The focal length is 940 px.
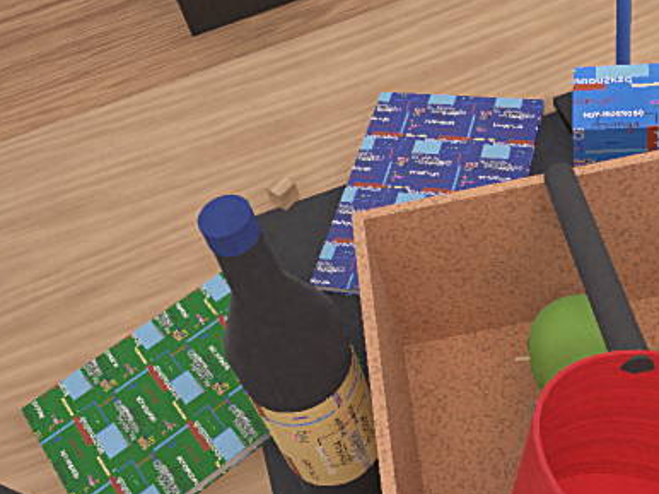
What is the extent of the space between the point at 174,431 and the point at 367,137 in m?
0.348

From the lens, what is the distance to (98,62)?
2319 millimetres

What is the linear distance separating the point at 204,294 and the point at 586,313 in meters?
0.373

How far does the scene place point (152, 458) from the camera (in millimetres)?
769

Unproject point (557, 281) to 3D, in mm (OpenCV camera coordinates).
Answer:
(180, 27, 735)

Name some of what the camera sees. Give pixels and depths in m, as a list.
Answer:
- book [151,417]: 0.793 m
- bottle [294,361]: 0.569 m
- block [282,192]: 0.909 m

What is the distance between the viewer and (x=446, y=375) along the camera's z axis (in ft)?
2.503

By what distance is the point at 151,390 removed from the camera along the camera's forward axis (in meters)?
0.811

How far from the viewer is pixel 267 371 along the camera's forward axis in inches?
22.54

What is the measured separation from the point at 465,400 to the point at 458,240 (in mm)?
140

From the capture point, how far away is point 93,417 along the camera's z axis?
80.7 centimetres

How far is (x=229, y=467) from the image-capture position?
760 mm

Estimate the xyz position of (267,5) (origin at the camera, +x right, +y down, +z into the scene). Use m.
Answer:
(-0.148, -0.578, 2.283)

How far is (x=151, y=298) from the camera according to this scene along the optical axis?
89.4 centimetres
